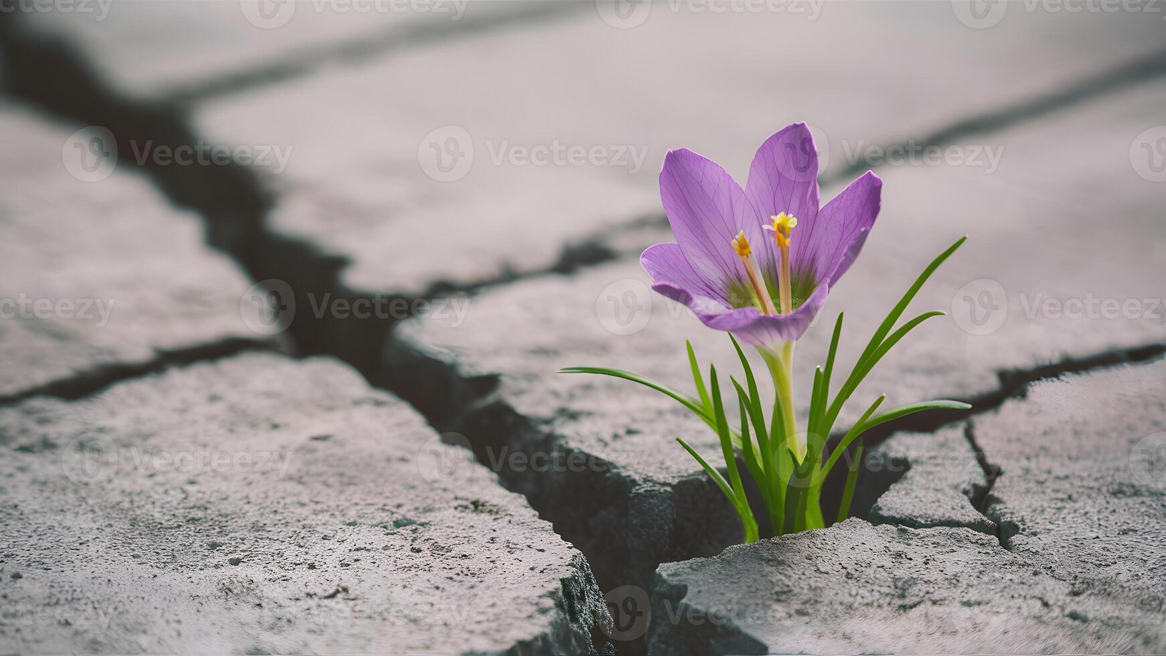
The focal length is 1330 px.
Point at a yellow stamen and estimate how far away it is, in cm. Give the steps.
Pixel: (784, 246)
Opposite edges: (782, 212), (786, 314)
Apparent size = sqrt((786 - 782)**2 + (314 - 212)**2) = 102 px
Actual size ~ 2.0 cm
Depth = focal length * actual size / apparent size = 1330 * 2.0 / 102 = 26.1 cm
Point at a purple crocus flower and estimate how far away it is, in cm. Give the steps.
Pixel: (743, 245)
Opposite edges: (652, 280), (881, 191)
Apparent size = sqrt((881 - 652)**2 + (280 - 191)**2) = 246 px
Actual size ~ 5.1 cm
Depth = focal length * actual size / apparent size = 1330 * 5.1 / 246 = 27.6 cm
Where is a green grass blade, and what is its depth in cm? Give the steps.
Pixel: (887, 326)
Opposite edges: (826, 420), (964, 235)
Apparent size = sqrt((964 - 826)**2 + (420 - 235)**2) = 231 px
Actual size ~ 4.9 cm
Depth = focal length * actual size / apparent size = 1330 * 4.9 / 231 = 28.2 cm
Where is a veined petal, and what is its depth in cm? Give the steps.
Pixel: (785, 182)
Opposite edges: (774, 266), (793, 124)
Apparent size = sqrt((793 - 774)**2 + (266 - 124)**2) = 143 px
Actual size ~ 3.0 cm
Depth = focal length * actual size / apparent size = 1330 * 3.0 / 143 = 27.9 cm
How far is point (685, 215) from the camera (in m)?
0.278
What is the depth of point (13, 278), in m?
0.418
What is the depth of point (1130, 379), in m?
0.357
